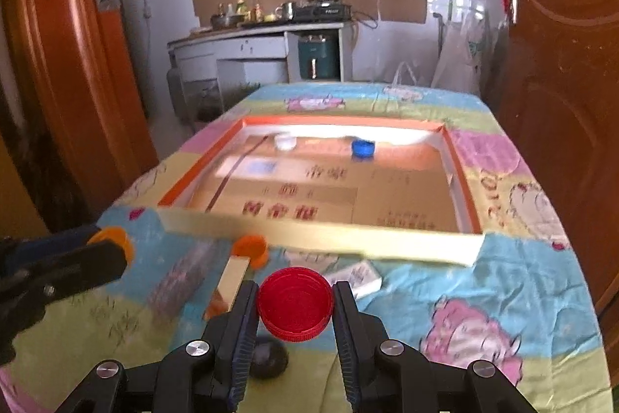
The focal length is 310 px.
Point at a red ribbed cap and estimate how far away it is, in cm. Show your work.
Pixel: (296, 303)
Opposite edges: (295, 266), (295, 342)
Span in the image = 342 − 266 = 76 px
True span ≈ 3.1 cm
Distance = focal length × true span ÷ span in the image = 310 × 3.1 ÷ 76 = 12.6 cm
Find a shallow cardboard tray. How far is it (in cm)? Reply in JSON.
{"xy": [328, 238], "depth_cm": 24.4}
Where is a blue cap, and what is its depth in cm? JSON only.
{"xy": [362, 148], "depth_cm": 36.4}
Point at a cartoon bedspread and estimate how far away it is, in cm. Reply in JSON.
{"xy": [476, 268], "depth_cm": 21.9}
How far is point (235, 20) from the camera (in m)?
1.664
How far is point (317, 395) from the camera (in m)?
0.161
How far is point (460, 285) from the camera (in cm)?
20.9
